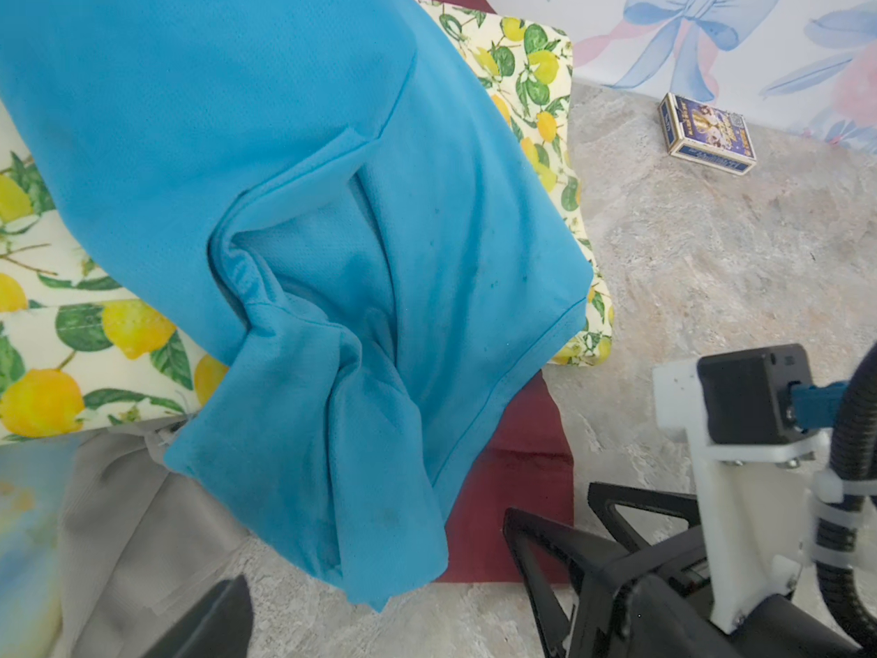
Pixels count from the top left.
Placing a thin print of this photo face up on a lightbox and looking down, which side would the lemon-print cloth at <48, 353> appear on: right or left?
left
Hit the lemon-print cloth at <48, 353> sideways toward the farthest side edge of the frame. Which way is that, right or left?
right
